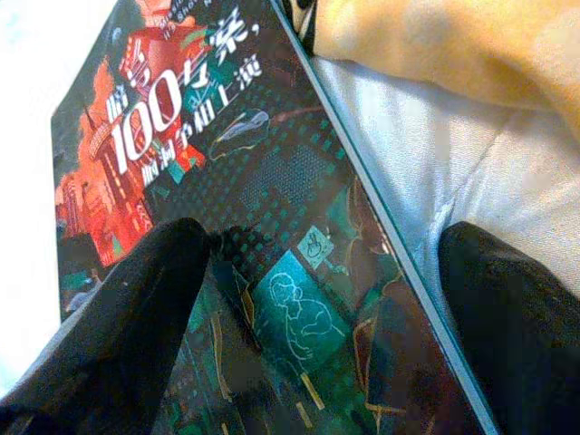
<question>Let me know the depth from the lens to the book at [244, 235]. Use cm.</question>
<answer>10.3</answer>
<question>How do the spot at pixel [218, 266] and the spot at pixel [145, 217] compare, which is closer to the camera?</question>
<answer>spot at pixel [218, 266]</answer>
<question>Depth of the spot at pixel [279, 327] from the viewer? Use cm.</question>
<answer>9.3</answer>
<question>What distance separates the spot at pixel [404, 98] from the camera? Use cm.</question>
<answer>9.9</answer>
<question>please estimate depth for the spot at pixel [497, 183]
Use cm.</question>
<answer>9.1</answer>
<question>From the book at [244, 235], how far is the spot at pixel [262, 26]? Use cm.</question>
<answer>6.3</answer>
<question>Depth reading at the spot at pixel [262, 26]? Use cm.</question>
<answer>11.0</answer>
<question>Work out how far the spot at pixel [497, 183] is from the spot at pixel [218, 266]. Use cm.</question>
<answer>7.8</answer>
